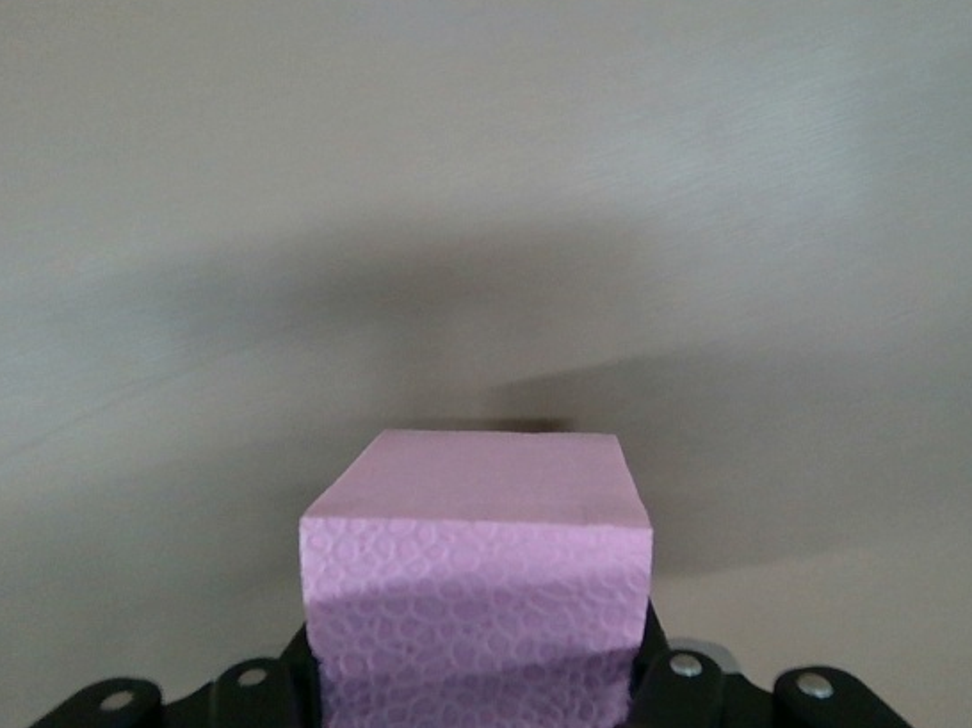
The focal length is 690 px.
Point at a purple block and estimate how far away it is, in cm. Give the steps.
Position in the image: (477, 561)
Edge pixels: (305, 600), (645, 600)
Apparent span = 645 - 305 = 340 px
Real span ≈ 5.9 cm
Depth = focal length · real span / apparent span = 690 · 5.9 / 340 = 12.0 cm
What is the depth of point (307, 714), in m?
0.117
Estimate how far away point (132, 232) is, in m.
0.203
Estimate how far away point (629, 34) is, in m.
0.186
